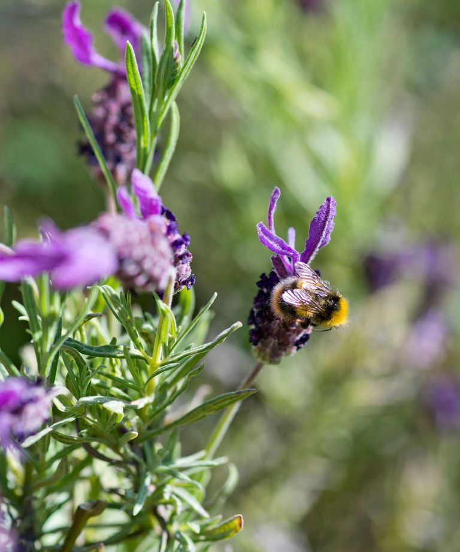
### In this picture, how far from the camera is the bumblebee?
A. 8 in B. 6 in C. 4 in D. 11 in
A

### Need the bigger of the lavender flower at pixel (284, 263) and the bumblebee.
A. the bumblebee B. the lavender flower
B

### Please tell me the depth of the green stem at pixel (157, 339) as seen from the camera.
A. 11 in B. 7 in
B

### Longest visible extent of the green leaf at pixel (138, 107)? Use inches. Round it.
1 in

